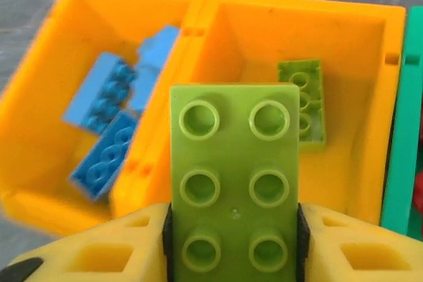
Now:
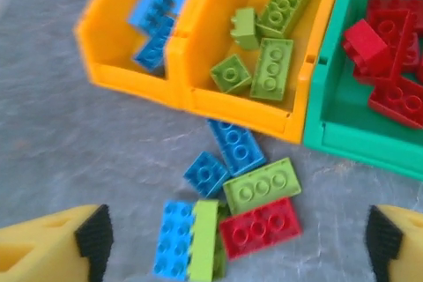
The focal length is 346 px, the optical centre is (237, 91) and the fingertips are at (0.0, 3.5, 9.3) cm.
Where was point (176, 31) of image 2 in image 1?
[131, 161]
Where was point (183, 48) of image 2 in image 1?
[141, 193]
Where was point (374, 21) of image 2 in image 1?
out of view
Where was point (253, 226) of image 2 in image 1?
out of view
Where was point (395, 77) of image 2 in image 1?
out of view
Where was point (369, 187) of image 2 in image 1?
out of view
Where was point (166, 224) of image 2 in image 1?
out of view
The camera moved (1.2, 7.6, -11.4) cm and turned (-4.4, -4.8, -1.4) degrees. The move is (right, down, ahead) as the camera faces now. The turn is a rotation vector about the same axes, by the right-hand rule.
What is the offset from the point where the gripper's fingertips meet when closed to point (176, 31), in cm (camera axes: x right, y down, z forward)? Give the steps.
In image 1: (131, 161)
Lens distortion: small
Without the rotation = (131, 161) rotated by (4.4, 4.8, 1.4) degrees = (162, 130)
Disparity in y = 130 − 31 = 99 px
Pixels from centre = 130 − 91 = 39 px
Depth = (focal length × move down − pixels from centre × move ahead) ÷ disparity = (346 × 7.6 − 39 × (-11.4)) ÷ 99 = (2629.6 − (-444.6)) ÷ 99 = 3074.2 ÷ 99 = 31.1 cm
Right of the camera = (x − centre x) × depth ÷ focal length = (176 − 237) × 31.1 ÷ 346 = -5.5 cm
Down from the camera = (y − centre y) × depth ÷ focal length = (31 − 91) × 31.1 ÷ 346 = -5.4 cm
Offset = (right, down, depth) − fingertips = (-5.5, -5.4, 31.1) − (0.0, 3.5, 9.3) = (-5.5, -8.9, 21.8) cm
If I closed now, would that point be between the fingertips? no
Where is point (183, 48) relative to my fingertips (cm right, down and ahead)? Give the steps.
In image 1: (141, 193)
Lens distortion: small
Without the rotation = (141, 193) rotated by (4.4, 4.8, 1.4) degrees = (171, 161)
Disparity in y = 161 − 48 = 113 px
Pixels from centre = 161 − 91 = 70 px
Depth = (focal length × move down − pixels from centre × move ahead) ÷ disparity = (346 × 7.6 − 70 × (-11.4)) ÷ 113 = (2629.6 − (-798)) ÷ 113 = 3427.6 ÷ 113 = 30.3 cm
Right of the camera = (x − centre x) × depth ÷ focal length = (183 − 237) × 30.3 ÷ 346 = -4.7 cm
Down from the camera = (y − centre y) × depth ÷ focal length = (48 − 91) × 30.3 ÷ 346 = -3.8 cm
Offset = (right, down, depth) − fingertips = (-4.7, -3.8, 30.3) − (0.0, 3.5, 9.3) = (-4.7, -7.3, 21.0) cm
If I closed now, would that point be between the fingertips? no
